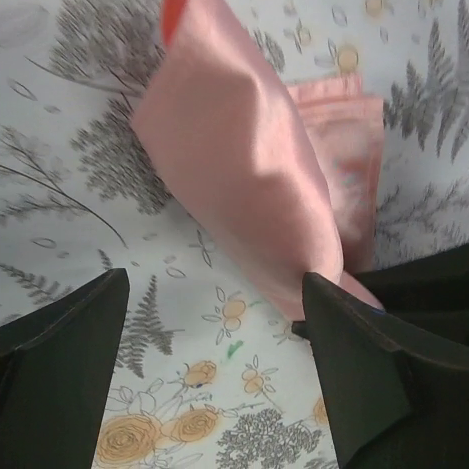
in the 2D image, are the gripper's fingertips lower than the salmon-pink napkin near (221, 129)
Yes.
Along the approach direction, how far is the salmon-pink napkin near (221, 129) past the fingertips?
2.4cm.
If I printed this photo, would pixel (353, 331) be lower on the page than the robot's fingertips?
Yes.
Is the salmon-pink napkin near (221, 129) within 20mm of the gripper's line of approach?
No.
